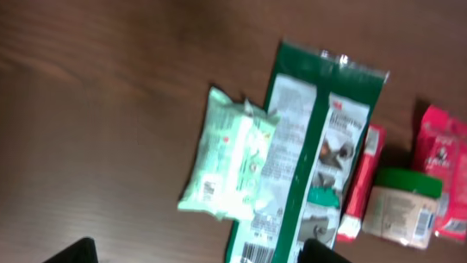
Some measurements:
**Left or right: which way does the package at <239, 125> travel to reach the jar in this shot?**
right

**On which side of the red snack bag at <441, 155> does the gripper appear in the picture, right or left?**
left

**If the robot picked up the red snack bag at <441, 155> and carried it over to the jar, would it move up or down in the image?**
down

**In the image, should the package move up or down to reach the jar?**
down

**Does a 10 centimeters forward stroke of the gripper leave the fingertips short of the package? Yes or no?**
yes

